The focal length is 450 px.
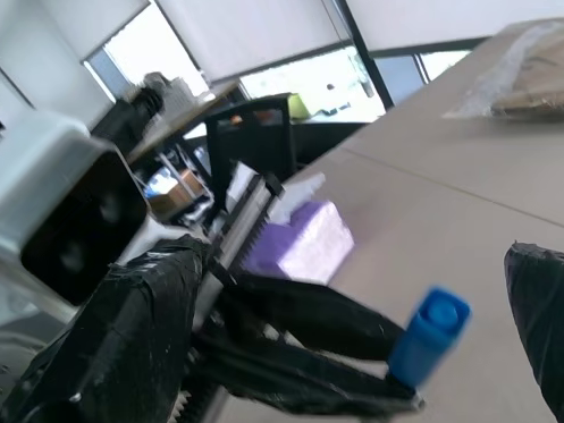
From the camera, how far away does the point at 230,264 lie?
161mm

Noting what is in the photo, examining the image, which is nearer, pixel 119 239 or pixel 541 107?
pixel 119 239

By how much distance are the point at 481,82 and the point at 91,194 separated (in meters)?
0.54

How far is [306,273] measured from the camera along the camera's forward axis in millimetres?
405

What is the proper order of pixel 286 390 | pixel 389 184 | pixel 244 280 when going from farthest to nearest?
pixel 389 184
pixel 244 280
pixel 286 390

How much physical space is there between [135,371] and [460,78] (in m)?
0.70

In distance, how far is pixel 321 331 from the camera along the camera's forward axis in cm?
15.1

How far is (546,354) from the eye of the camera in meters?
0.08

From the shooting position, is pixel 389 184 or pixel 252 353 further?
pixel 389 184

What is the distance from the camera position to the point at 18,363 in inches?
7.12

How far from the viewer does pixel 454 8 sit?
909 mm

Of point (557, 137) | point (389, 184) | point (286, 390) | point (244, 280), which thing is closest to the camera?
point (286, 390)

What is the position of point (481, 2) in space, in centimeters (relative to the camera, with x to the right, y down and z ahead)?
(38.9, -40.7, 85.0)

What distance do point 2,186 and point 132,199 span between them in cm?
3.3

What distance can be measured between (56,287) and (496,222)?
0.34 m

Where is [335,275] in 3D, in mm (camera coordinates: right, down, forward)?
(52, 62, 430)

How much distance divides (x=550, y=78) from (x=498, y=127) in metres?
0.07

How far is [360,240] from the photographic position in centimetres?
45.5

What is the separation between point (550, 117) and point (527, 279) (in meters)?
0.43

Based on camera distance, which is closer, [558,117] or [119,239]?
[119,239]

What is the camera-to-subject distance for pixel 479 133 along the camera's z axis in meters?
0.50

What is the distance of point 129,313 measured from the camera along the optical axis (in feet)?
0.22

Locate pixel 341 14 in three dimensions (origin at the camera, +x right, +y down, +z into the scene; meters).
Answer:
(0.170, -0.566, 1.279)
